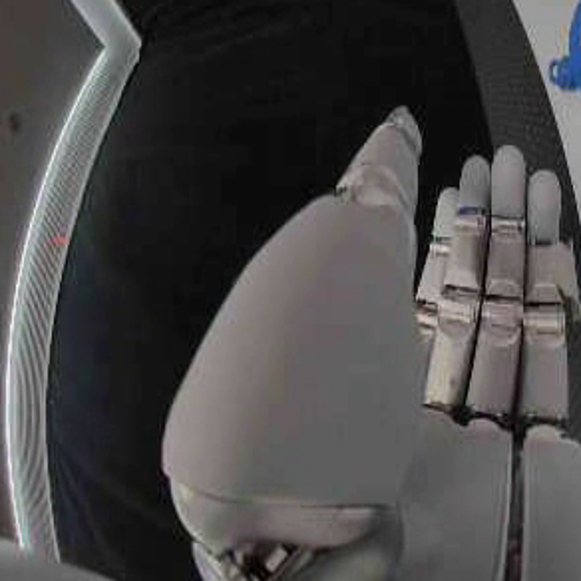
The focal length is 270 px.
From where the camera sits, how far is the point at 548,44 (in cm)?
11.6

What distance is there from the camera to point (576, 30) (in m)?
0.067

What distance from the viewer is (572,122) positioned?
10.9cm

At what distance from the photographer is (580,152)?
106mm

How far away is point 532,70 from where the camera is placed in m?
0.159

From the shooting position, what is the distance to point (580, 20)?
6.2 centimetres

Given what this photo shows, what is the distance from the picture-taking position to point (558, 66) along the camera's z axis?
0.096 metres
